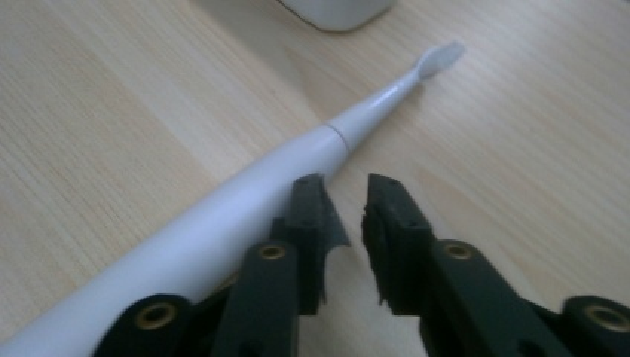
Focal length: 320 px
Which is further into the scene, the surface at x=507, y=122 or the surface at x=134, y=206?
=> The surface at x=507, y=122
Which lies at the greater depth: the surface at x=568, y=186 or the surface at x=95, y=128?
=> The surface at x=568, y=186
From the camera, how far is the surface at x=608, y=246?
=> Around 6 in
